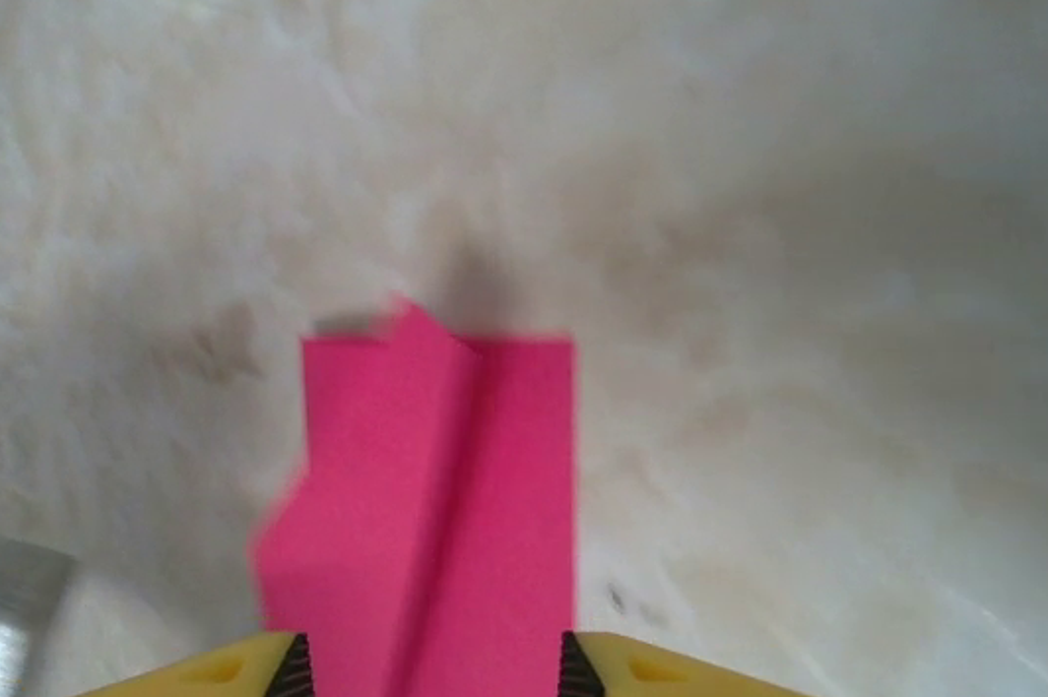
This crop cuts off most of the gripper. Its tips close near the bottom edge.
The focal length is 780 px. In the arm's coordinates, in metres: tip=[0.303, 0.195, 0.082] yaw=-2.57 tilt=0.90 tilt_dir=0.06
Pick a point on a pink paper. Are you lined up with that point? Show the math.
Pink paper: at (345, 556)
Spot straight below the gripper: (719, 555)
Error right in the picture ≈ -0.088 m
Error up in the picture ≈ -0.015 m
Picture right, in the arm's axes = (cos(yaw), sin(yaw)) = (cos(-2.57), sin(-2.57)) = (-0.841, -0.541)
Picture up, in the arm's axes = (-sin(yaw), cos(yaw)) = (0.541, -0.841)
Move = error right × picture right + error up × picture up = -0.088 × (-0.841, -0.541) + (-0.015) × (0.541, -0.841) = (0.066, 0.060) m
Goal = tip + move = (0.303, 0.195) + (0.066, 0.060) = (0.369, 0.255) m
Distance to move = √(0.066² + 0.060²) = 0.089 m
Lined up (within 0.02 m)? 0.089 ≥ 0.02, so no
